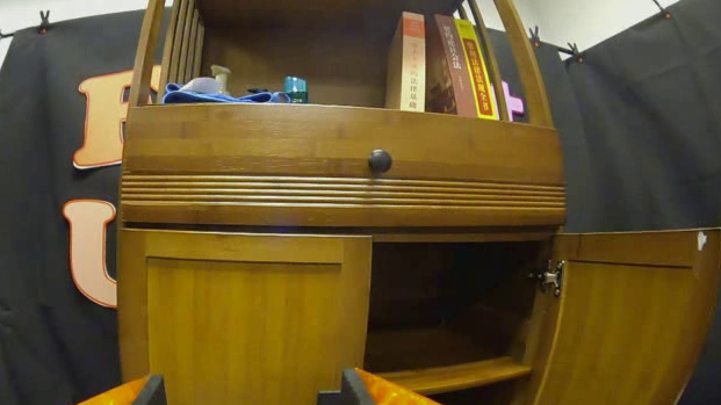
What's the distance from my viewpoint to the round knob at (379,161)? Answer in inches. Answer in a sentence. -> Measured from the camera, the round knob at (379,161) is 15.8 in away.
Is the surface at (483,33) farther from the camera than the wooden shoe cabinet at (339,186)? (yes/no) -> yes
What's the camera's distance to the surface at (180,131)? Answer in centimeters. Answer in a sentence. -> The distance between the lens and the surface at (180,131) is 36.9 cm.
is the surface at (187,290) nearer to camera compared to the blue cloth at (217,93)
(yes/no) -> yes
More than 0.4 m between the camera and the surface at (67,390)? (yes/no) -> yes
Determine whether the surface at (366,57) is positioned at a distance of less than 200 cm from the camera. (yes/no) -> yes
